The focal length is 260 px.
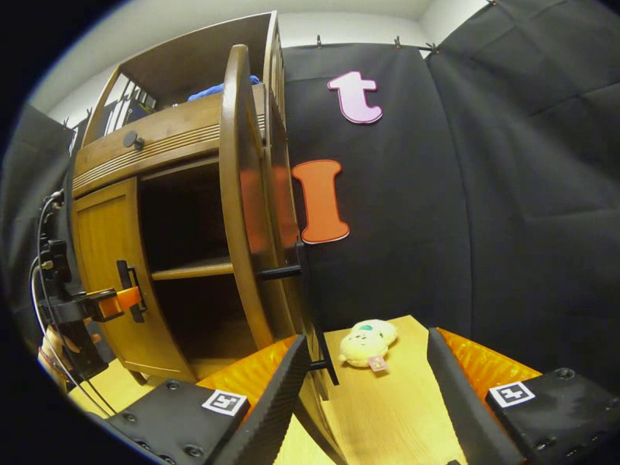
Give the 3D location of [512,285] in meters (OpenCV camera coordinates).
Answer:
(0.689, 0.219, 0.641)

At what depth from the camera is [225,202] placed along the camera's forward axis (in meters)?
0.144

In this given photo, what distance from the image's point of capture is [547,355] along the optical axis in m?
0.432

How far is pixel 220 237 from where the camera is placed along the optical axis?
824mm

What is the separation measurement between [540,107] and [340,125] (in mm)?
758

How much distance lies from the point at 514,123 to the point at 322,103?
74.9 centimetres

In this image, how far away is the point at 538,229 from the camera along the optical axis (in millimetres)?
531

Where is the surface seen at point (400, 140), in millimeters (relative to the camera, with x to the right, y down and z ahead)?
(352, -425, 897)

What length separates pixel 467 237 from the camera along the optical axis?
0.856m

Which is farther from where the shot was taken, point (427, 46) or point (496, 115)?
point (427, 46)

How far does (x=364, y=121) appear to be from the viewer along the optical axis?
2.952ft

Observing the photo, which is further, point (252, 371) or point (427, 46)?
point (427, 46)

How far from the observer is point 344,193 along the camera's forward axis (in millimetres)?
920

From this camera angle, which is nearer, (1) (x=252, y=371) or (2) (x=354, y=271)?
(1) (x=252, y=371)

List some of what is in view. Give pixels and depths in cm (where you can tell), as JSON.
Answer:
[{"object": "plush toy", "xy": [364, 342], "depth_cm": 60.6}, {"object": "table", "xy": [382, 419]}]

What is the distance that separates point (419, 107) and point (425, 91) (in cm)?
12.4

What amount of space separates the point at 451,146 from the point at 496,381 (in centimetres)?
107.1

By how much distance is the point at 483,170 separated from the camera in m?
0.756
